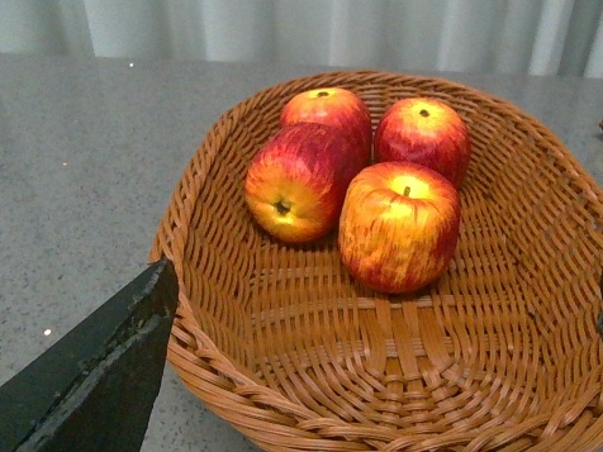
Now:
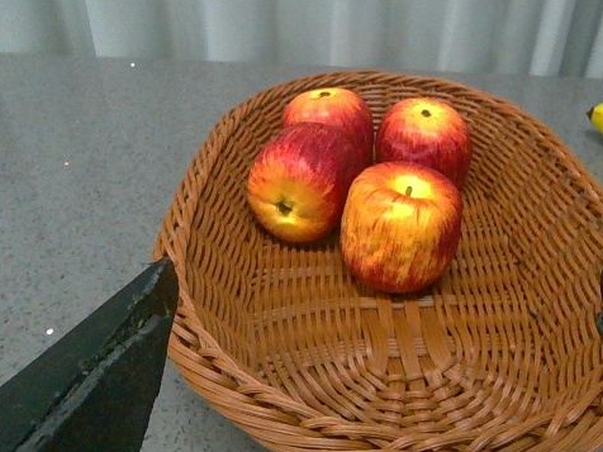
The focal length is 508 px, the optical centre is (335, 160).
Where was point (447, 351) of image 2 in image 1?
[445, 351]
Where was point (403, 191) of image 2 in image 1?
[401, 192]
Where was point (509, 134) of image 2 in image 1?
[508, 134]
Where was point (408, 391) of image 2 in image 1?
[406, 392]
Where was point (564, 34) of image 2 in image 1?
[563, 34]
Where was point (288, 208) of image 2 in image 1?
[286, 208]
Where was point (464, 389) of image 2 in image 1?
[462, 389]
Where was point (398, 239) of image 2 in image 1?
[396, 240]
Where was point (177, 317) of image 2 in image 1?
[176, 317]
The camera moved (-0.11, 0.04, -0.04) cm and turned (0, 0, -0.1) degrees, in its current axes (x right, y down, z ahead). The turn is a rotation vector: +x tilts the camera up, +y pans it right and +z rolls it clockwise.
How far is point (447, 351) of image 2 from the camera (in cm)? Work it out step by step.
Same point in image 1: (445, 351)
Lens distortion: small
Corrected for the turn = (445, 351) rotated by (0, 0, 0.1) degrees = (445, 351)
Disparity in x = 445 - 447 = -2 px, too small to triangulate
Estimated depth: about 25.3 cm
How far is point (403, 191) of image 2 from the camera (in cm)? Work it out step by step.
Same point in image 1: (401, 192)
Lens distortion: small
Corrected for the turn = (401, 192) rotated by (0, 0, 0.1) degrees = (401, 192)
Disparity in x = 401 - 403 = -2 px, too small to triangulate
Estimated depth: about 27.2 cm
